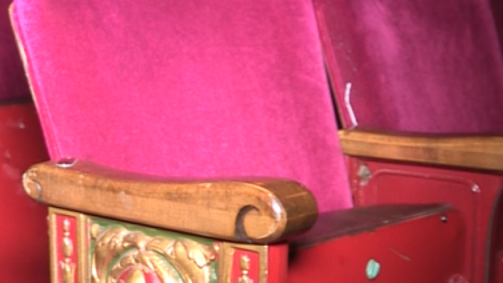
### Need depth of the purple velvet seat cushion seen at (178, 64) from the camera. Answer in meters. No need to be exact.
1.9

### Please tell me the depth of the wooden armrest seen at (176, 202) as seen from the camera. Answer in meters. No need to be exact.
1.6

